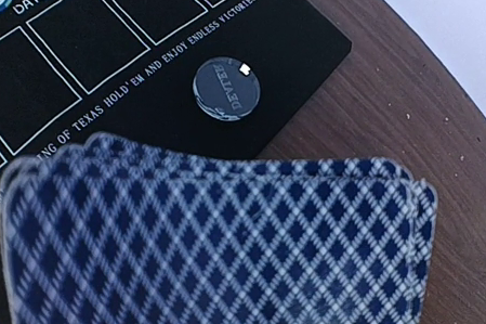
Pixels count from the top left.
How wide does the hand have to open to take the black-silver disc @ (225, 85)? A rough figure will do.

61 millimetres.

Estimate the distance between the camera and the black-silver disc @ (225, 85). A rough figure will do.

317 millimetres.

